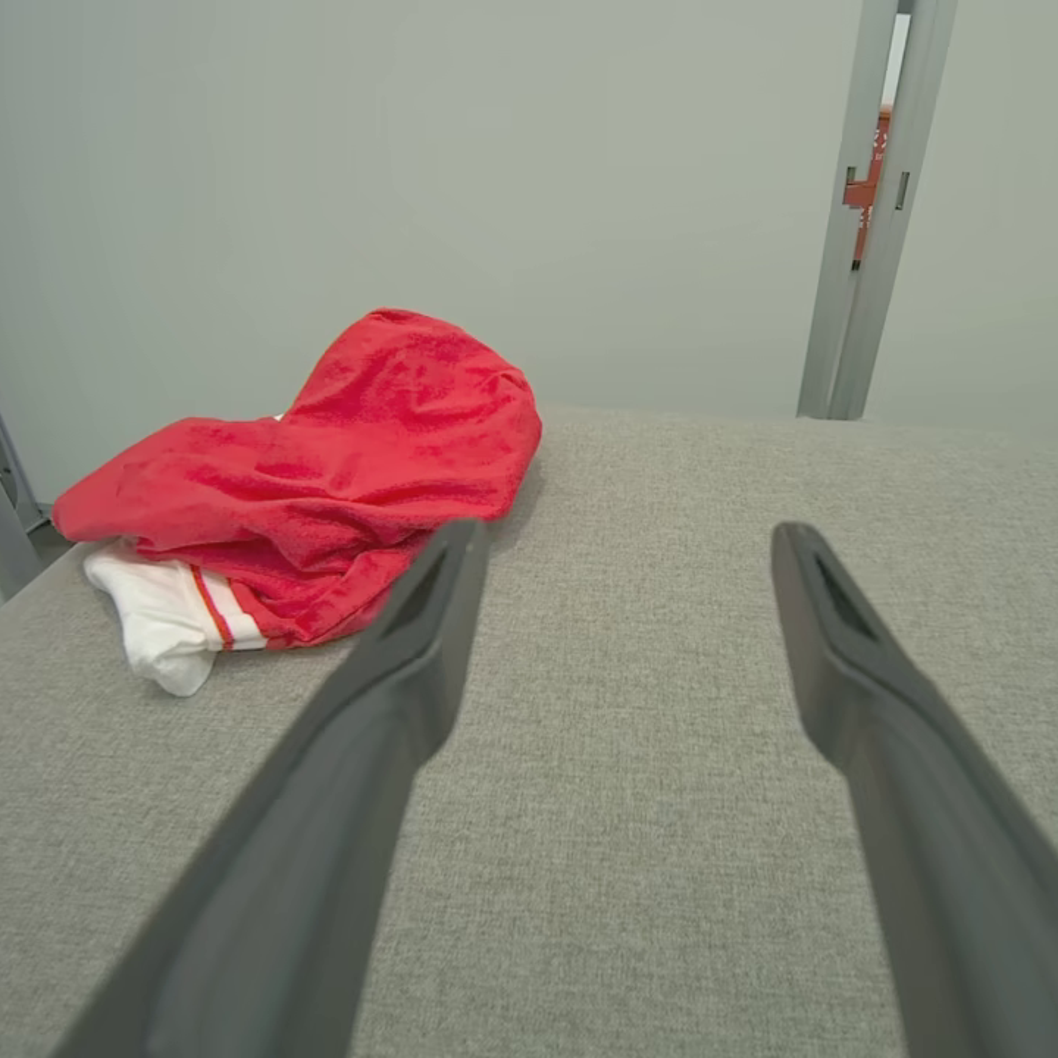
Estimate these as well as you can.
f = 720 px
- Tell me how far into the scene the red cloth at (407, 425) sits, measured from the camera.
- The depth is 37.0 cm.
